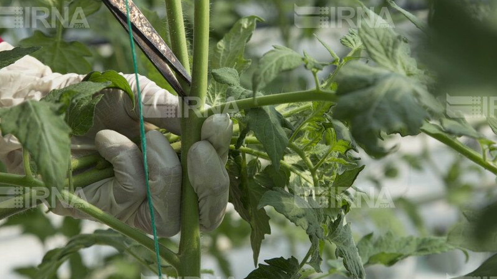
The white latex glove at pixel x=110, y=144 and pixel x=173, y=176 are 4.4 cm apart.
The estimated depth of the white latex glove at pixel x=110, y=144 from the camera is 46.9 cm.
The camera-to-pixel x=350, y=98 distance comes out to 34.6 cm.
